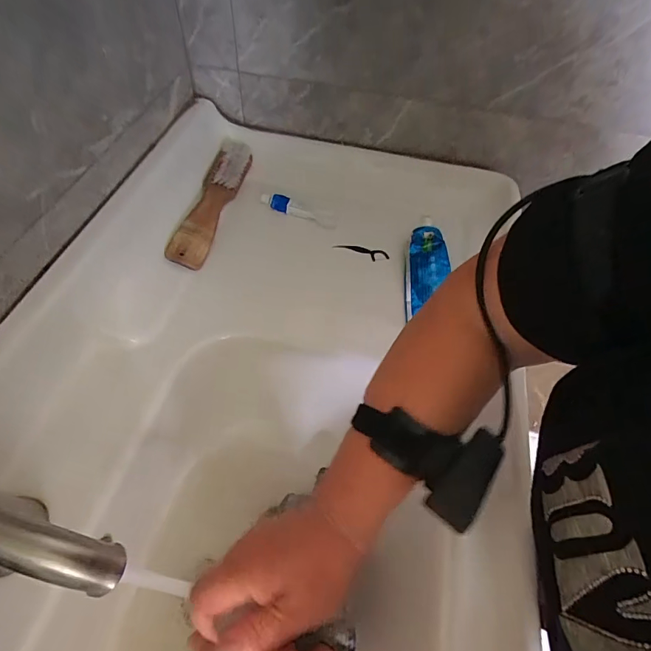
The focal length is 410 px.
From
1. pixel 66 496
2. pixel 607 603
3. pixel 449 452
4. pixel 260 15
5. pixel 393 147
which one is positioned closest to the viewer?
pixel 607 603

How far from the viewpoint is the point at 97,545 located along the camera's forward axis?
26.1 cm

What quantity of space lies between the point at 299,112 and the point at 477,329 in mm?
406

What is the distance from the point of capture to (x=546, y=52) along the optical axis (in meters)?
0.47

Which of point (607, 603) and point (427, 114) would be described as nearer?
point (607, 603)

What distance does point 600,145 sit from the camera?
21.01 inches

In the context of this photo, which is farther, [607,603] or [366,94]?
[366,94]

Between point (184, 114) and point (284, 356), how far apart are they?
0.34 metres

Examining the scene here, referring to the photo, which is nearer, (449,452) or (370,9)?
(449,452)

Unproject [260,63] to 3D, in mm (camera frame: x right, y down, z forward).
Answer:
(-79, -318, 504)

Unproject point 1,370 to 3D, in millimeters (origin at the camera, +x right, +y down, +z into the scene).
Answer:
(-296, 41, 379)

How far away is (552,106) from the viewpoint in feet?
1.69

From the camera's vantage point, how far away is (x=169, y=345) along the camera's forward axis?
445 mm

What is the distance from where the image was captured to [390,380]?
320 millimetres

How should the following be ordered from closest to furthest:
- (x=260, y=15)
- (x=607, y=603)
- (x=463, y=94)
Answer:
(x=607, y=603)
(x=260, y=15)
(x=463, y=94)

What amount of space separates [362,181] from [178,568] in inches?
19.47

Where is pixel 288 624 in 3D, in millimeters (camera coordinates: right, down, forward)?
(-23, 187, 259)

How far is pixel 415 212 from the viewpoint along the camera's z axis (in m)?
0.55

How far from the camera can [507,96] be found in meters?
0.52

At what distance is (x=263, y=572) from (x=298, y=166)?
0.47 m

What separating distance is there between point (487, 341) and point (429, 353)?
0.04 metres

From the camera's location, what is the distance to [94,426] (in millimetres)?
410

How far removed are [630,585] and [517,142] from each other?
530mm
